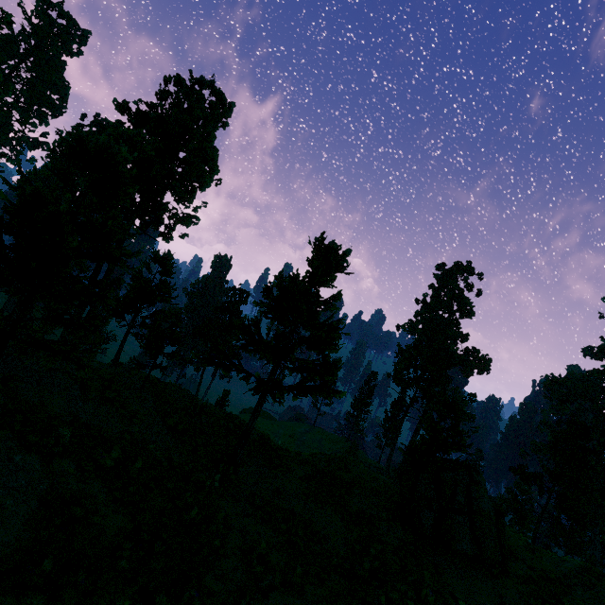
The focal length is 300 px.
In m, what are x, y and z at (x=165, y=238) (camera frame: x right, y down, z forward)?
(-11.23, -5.25, 24.88)

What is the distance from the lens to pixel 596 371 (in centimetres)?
5975

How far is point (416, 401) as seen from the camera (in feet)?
162

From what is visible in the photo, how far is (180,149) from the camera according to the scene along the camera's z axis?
24375mm

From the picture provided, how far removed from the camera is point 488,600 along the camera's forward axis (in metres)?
11.0

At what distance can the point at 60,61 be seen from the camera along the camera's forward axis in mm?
61812

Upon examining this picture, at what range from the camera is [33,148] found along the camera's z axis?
61.6 metres

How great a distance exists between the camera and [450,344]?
4897 centimetres

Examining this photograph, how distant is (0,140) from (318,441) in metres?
92.2

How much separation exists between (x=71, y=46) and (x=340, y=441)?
330ft

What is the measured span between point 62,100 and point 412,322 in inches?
3330

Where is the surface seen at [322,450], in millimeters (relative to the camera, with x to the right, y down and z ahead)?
(3998, 29099, 59500)

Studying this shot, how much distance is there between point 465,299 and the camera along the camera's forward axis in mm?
48625

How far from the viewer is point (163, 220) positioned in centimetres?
2548

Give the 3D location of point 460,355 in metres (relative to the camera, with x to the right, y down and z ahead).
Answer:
(26.47, 8.93, 50.56)

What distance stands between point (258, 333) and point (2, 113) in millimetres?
86293
